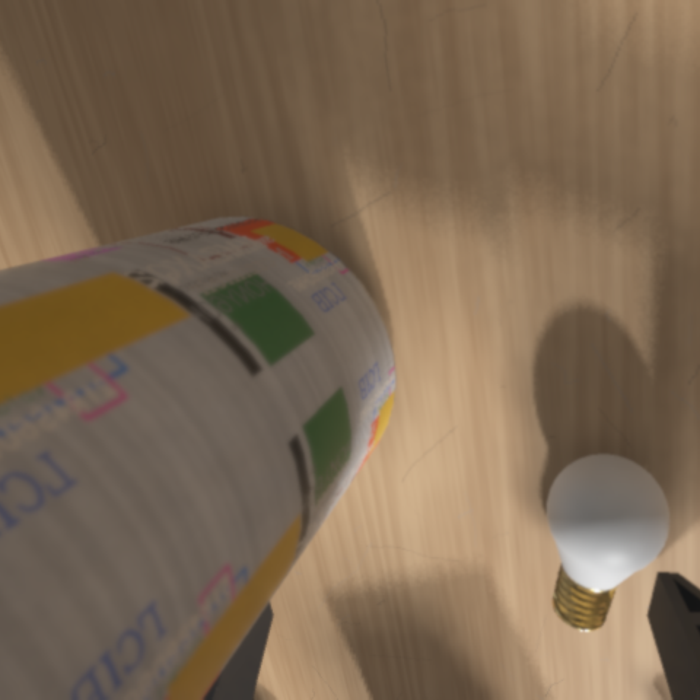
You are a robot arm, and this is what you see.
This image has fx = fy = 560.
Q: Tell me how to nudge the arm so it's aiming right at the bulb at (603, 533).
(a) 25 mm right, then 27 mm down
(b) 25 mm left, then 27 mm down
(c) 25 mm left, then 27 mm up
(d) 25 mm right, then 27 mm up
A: (d)
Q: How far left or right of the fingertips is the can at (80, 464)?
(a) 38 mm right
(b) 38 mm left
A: (b)
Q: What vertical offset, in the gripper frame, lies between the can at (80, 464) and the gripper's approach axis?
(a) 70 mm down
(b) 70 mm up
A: (b)
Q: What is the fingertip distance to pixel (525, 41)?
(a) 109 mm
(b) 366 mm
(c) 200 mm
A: (a)
